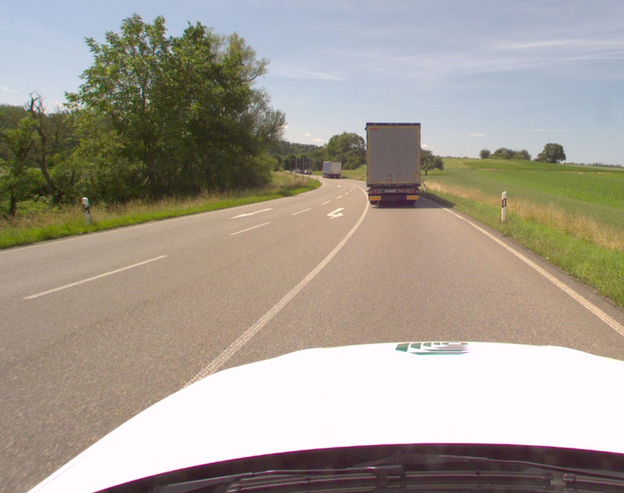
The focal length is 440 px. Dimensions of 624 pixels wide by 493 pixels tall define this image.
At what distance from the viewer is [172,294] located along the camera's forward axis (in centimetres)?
676

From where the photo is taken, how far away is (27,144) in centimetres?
2133

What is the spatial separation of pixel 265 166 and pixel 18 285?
50959 millimetres

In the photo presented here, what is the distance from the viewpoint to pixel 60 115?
89.4ft

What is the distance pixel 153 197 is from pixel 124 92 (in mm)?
6907

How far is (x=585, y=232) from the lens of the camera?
958 cm

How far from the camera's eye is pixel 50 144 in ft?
88.2

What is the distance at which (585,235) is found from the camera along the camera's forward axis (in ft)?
31.0

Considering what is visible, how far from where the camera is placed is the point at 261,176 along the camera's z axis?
180 feet

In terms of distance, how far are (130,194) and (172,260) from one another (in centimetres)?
2073

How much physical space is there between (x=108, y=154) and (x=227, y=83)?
39.6ft

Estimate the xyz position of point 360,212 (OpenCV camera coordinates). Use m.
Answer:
(2.11, -1.40, 18.77)

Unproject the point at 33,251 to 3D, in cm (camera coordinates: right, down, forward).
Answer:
(-565, -1, 1139)

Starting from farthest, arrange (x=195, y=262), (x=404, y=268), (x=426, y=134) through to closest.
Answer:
(x=426, y=134) > (x=195, y=262) > (x=404, y=268)

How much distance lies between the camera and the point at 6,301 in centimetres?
691

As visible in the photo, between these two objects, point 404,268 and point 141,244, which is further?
point 141,244

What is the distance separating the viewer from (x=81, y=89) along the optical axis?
29731 millimetres

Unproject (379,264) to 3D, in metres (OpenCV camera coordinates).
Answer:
(1.21, 0.32, 7.81)

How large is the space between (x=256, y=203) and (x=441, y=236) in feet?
57.9

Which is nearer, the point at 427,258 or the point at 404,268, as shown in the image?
the point at 404,268

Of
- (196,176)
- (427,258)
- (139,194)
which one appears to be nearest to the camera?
(427,258)

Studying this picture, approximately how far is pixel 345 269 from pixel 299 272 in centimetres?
73

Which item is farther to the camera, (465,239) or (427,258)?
(465,239)
